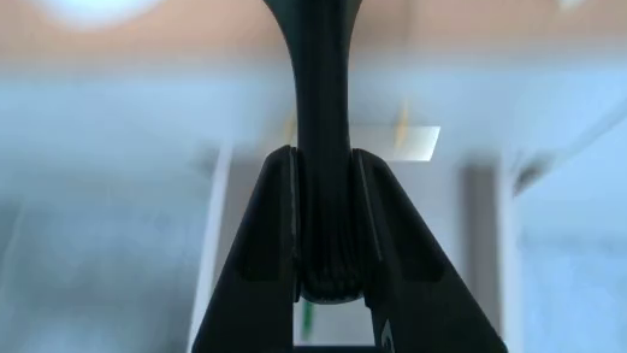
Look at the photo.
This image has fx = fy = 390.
How far back from the lens is the point at x=78, y=313, in cm? Roughly is fine. Leave out the unit. Answer: 103
How far back from the lens is the point at x=80, y=12, in cm? Roughly is fine. Leave out the unit. Answer: 25
How far back from the lens is the point at x=21, y=42, in cm? Roughly is fine. Leave out the unit. Answer: 25
How far back from the lens is the point at x=86, y=325, in cm? Roughly is fine. Leave out the unit. Answer: 102
How far back from the lens is the point at x=568, y=140, in cm? Roughly is fine. Leave out the unit. Answer: 38
